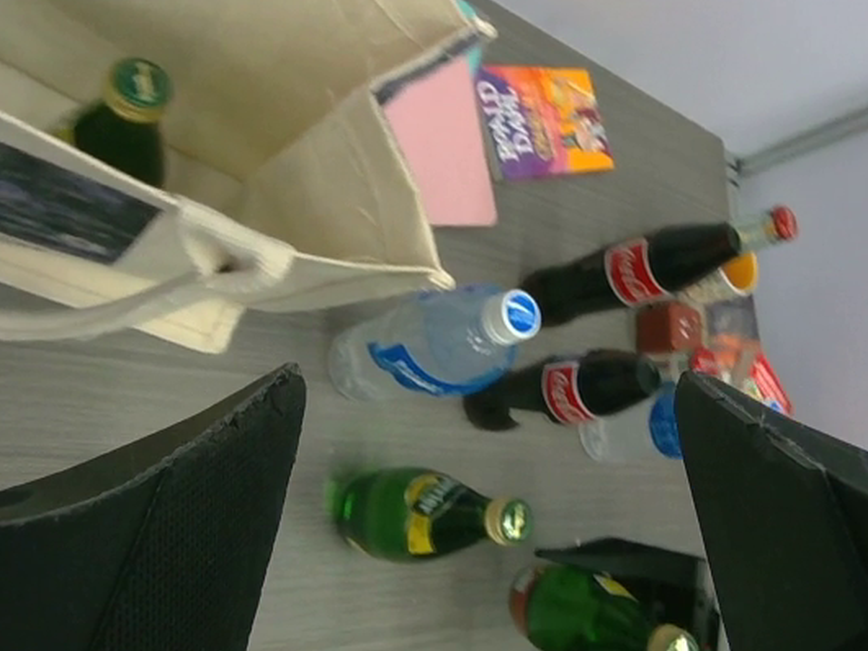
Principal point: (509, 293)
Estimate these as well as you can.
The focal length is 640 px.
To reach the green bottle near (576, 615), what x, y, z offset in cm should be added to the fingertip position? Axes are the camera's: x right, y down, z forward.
(5.0, 20.8, 29.9)
